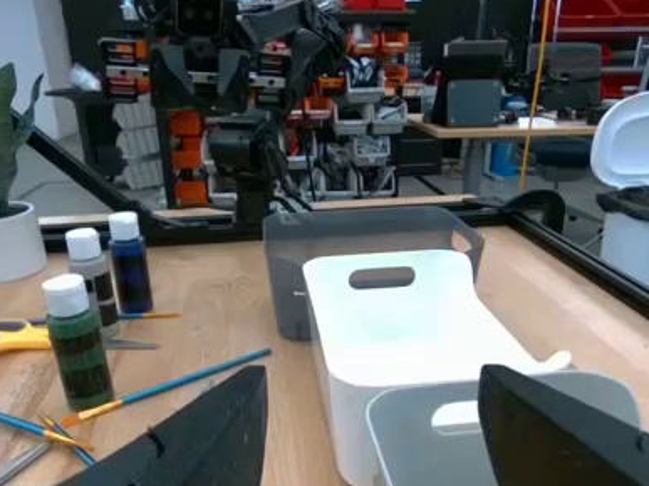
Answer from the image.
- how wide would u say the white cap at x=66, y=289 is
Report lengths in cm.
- The breadth of the white cap at x=66, y=289 is about 2.7 centimetres.
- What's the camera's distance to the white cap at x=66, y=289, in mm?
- The white cap at x=66, y=289 has a depth from the camera of 363 millimetres.
